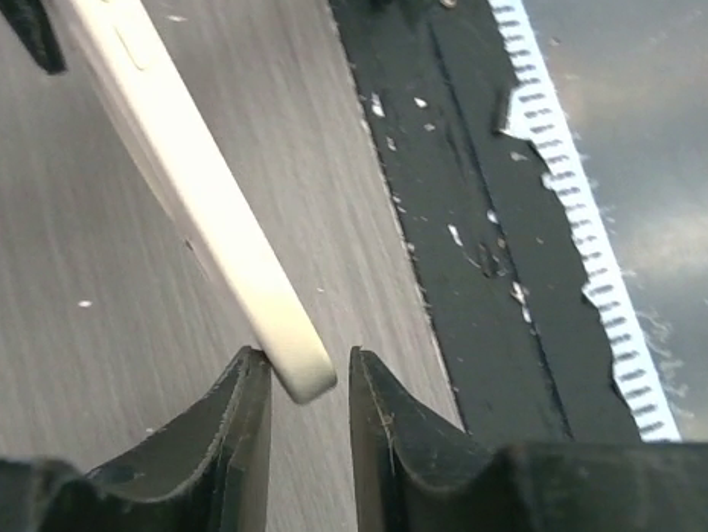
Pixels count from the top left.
Taking 30 cm as the threshold, is point x=206, y=166 beyond it from the camera? Write 1 for yes and 0 for no.

0

How far is point x=443, y=375 to point x=29, y=331?

Approximately 23.8 cm.

Distance, point x=628, y=147 to point x=186, y=69?

Approximately 28.7 cm.

How far does point x=628, y=147 lie from the point of view of this shot?

Roughly 40.0 cm.

